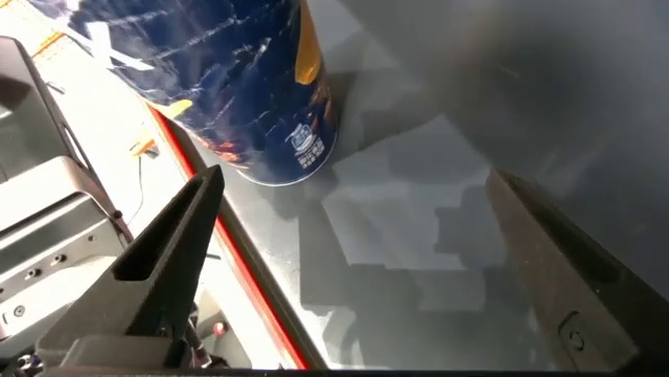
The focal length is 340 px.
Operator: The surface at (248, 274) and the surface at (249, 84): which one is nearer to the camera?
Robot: The surface at (249, 84).
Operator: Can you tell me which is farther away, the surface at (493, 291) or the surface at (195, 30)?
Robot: The surface at (493, 291).
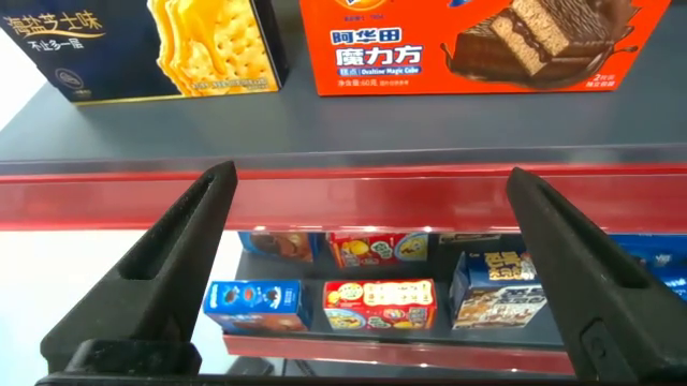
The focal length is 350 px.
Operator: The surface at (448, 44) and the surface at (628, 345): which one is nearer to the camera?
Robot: The surface at (628, 345).
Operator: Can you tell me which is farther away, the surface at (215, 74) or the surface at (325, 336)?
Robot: The surface at (325, 336).
